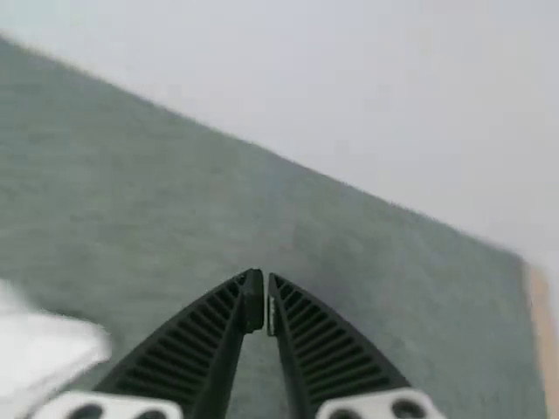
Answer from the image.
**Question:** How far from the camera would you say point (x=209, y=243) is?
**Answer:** I'd estimate 36.9 centimetres.

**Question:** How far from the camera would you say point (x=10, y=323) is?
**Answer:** I'd estimate 28.3 centimetres.

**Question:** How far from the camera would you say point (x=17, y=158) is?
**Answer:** I'd estimate 33.4 centimetres.

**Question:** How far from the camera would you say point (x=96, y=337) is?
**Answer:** I'd estimate 30.1 centimetres.

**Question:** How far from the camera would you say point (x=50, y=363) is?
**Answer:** I'd estimate 28.2 centimetres.

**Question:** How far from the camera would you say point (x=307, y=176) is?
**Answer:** I'd estimate 45.8 centimetres.

